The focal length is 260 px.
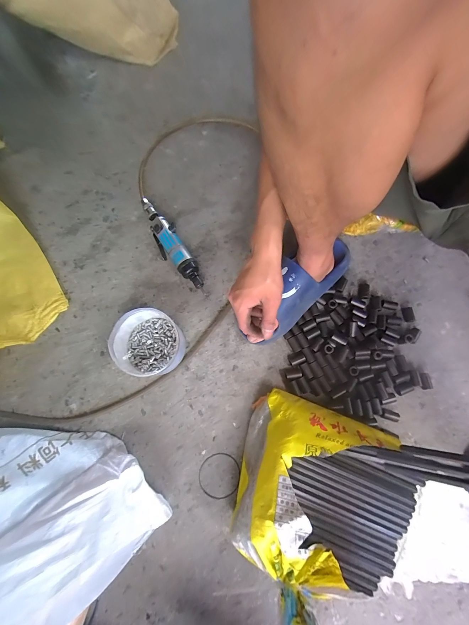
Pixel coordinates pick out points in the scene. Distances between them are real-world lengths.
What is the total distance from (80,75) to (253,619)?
1.281 m

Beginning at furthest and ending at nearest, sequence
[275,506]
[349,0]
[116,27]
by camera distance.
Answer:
1. [116,27]
2. [275,506]
3. [349,0]

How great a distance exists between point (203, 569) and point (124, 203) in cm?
73.8

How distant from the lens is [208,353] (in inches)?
20.24

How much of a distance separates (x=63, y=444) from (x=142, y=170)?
0.604 meters

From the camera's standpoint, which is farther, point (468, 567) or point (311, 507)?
point (468, 567)

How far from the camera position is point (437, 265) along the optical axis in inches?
22.52

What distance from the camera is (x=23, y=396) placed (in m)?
0.502

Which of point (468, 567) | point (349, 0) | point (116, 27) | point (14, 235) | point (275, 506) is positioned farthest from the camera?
point (116, 27)

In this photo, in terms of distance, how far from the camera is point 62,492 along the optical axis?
40.8 centimetres

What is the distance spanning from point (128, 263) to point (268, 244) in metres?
0.343

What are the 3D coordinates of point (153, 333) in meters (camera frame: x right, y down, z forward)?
(-0.160, 0.041, 0.508)

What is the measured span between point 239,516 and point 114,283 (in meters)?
0.483

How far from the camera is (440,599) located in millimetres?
425

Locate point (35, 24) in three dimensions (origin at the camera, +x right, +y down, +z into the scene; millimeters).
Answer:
(-483, -700, 624)

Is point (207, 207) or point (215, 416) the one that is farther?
point (207, 207)

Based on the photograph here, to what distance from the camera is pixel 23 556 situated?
1.108 feet

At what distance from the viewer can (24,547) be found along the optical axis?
345 millimetres

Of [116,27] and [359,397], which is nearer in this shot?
[359,397]

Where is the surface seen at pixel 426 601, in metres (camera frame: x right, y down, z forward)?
(0.316, 0.477, 0.423)

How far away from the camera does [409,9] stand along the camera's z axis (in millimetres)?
101

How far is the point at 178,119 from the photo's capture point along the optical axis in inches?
26.10

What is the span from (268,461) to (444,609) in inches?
15.52
